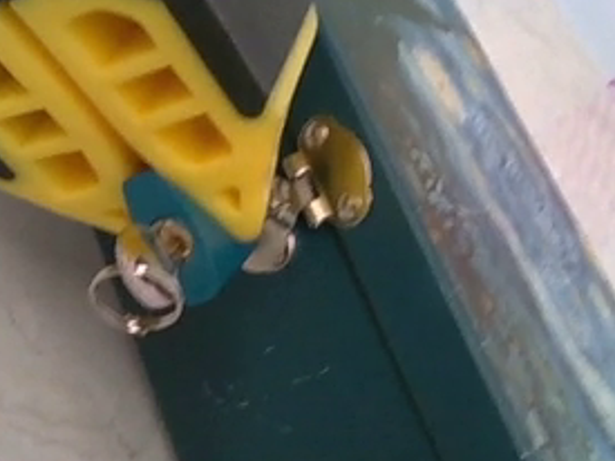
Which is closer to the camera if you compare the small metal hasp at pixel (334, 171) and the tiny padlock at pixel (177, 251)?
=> The tiny padlock
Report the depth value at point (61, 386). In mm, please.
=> 219 millimetres
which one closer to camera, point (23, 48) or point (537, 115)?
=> Point (23, 48)
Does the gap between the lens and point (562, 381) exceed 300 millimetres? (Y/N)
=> N
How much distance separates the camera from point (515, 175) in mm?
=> 247 millimetres
